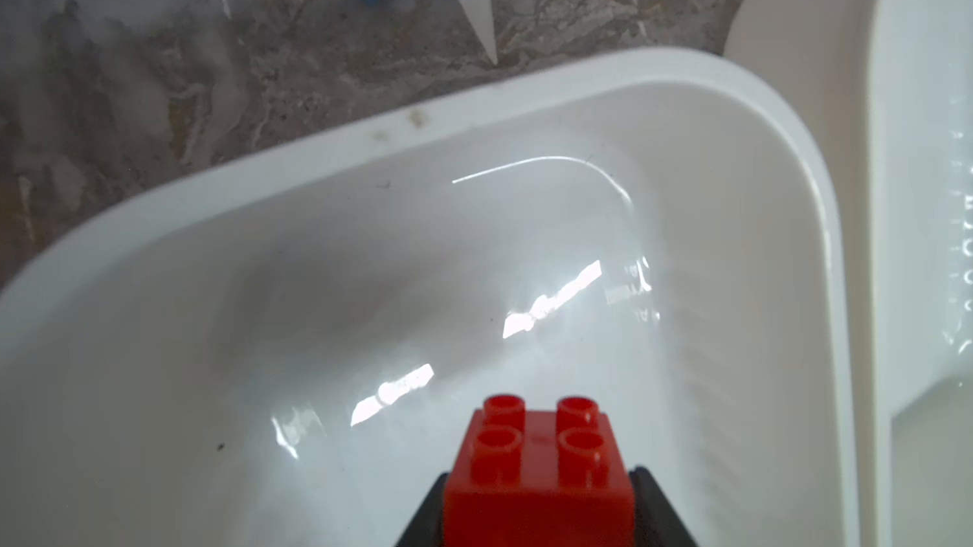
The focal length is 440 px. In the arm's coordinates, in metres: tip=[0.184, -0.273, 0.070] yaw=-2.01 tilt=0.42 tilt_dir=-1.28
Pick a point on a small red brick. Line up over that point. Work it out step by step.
Small red brick: pixel (536, 524)
Spot straight below the gripper: (537, 499)
Error right in the image ≈ -0.007 m
Error up in the image ≈ 0.012 m (measured in the arm's xy plane; from this camera angle, the point appears below the landing spot)
Image right, in the arm's axes = (cos(yaw), sin(yaw)) = (cos(-2.01), sin(-2.01)) = (-0.425, -0.905)
Image up, in the arm's axes = (-sin(yaw), cos(yaw)) = (0.905, -0.425)
Move = error right × image right + error up × image up = -0.007 × (-0.425, -0.905) + 0.012 × (0.905, -0.425) = (0.014, 0.001) m
Goal = tip + move = (0.184, -0.273) + (0.014, 0.001) = (0.198, -0.272) m
Distance to move = √(0.014² + 0.001²) = 0.014 m
Lined up to begin with (within 0.02 m)? 0.014 < 0.02, so yes
